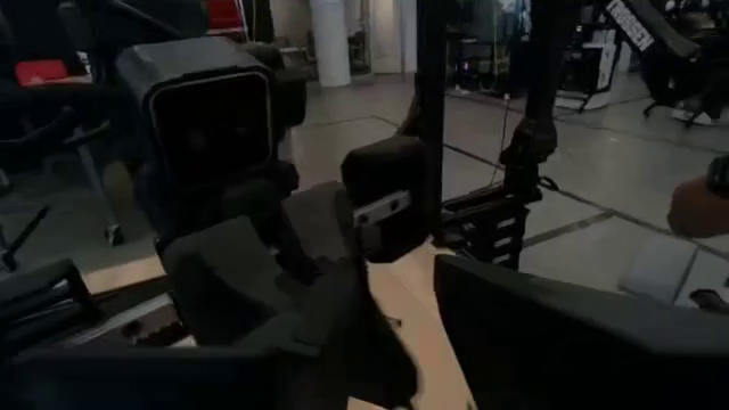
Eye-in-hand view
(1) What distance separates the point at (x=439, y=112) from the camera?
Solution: That's 23.4 in.
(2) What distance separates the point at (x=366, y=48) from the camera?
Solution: That's 199.5 in.
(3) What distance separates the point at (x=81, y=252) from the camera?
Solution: That's 85.9 in.
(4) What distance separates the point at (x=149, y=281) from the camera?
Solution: That's 23.2 in.
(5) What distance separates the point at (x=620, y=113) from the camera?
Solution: That's 163.4 in.
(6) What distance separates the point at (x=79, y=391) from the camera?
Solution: That's 1.6 in.
